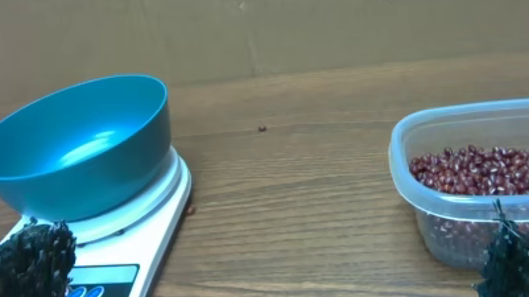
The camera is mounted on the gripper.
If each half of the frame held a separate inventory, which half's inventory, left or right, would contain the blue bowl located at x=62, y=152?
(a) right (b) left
(b) left
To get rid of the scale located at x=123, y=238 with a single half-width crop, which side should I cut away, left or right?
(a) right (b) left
(b) left
